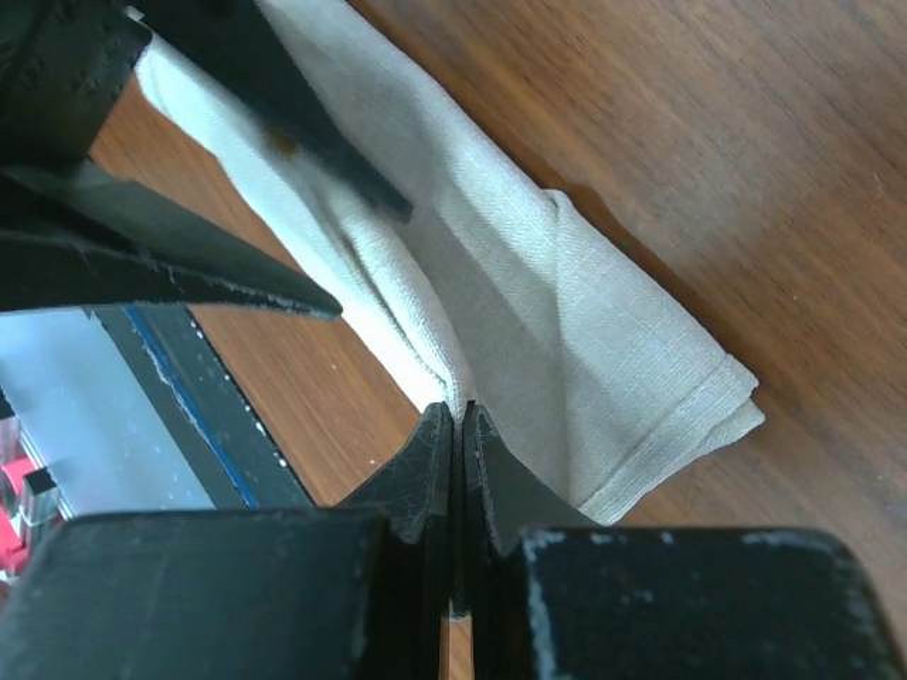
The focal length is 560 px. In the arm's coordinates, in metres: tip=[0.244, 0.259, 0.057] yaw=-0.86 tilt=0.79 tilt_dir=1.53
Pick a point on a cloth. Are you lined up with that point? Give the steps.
Cloth: at (496, 301)
Where the gripper would land, going straight down: (526, 374)
Error right in the picture ≈ -0.014 m
Error up in the picture ≈ 0.021 m
Picture right, in the arm's axes = (cos(yaw), sin(yaw)) = (cos(-0.86), sin(-0.86)) = (0.652, -0.758)
Picture up, in the arm's axes = (-sin(yaw), cos(yaw)) = (0.758, 0.652)
Move = error right × picture right + error up × picture up = -0.014 × (0.652, -0.758) + 0.021 × (0.758, 0.652) = (0.007, 0.024) m
New position = tip + move = (0.244, 0.259) + (0.007, 0.024) = (0.251, 0.283) m
Distance to move = √(0.007² + 0.024²) = 0.025 m
Lined up (within 0.02 m)? 0.025 ≥ 0.02, so no
